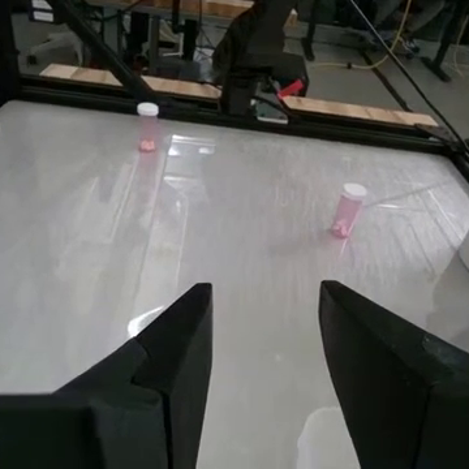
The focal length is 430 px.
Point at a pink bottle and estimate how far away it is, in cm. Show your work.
Location: (355, 193)
Opposite edges: (340, 237), (357, 184)
Size in the image = sqrt((357 - 340)^2 + (237 - 184)^2) = 56 px
Real size: about 6.5 cm
Distance from the camera = focal length * real size / size in the image = 430 * 6.5 / 56 = 49.9 cm
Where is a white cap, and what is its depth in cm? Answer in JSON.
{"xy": [149, 110], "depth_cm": 56.0}
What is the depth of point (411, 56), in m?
3.97
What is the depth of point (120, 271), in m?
0.40
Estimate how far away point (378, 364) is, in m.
0.07
